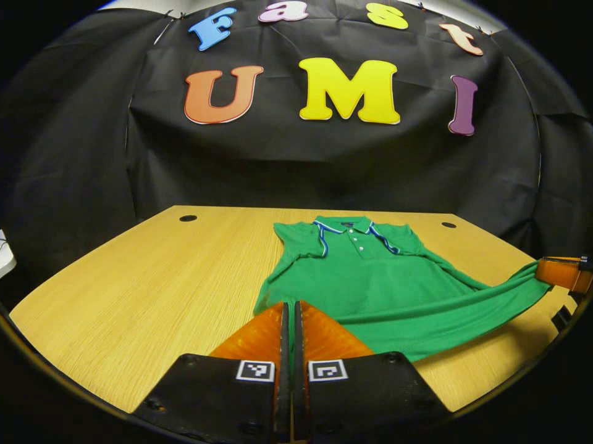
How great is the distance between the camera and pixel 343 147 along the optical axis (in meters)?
0.598

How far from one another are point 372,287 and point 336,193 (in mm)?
453

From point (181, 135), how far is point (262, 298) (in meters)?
0.696

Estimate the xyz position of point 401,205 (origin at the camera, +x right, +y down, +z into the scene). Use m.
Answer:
(0.387, -0.071, 0.653)

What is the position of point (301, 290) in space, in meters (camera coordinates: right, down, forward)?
(0.008, 0.108, 0.259)

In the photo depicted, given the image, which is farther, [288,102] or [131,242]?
[288,102]

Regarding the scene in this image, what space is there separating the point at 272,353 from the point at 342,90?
0.762 meters

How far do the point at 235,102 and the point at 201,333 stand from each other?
2.427ft

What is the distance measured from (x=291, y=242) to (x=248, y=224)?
17.8 cm

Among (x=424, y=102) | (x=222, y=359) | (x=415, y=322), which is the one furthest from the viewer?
(x=424, y=102)

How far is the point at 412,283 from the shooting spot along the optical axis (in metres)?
0.252

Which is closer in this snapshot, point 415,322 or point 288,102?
point 415,322

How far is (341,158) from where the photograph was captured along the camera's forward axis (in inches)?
24.00

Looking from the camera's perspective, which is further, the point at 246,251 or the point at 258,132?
the point at 258,132

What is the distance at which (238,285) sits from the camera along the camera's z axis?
0.271m

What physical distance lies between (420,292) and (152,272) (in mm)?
436

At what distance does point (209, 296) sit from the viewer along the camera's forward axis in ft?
0.782

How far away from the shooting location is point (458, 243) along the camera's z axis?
1.278 feet

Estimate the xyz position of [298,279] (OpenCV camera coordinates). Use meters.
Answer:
(0.003, 0.098, 0.286)

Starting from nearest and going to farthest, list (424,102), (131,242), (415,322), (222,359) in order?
(222,359) → (415,322) → (131,242) → (424,102)

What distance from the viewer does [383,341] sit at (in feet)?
0.519

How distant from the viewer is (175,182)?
25.40 inches

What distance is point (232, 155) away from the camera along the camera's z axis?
0.608 meters
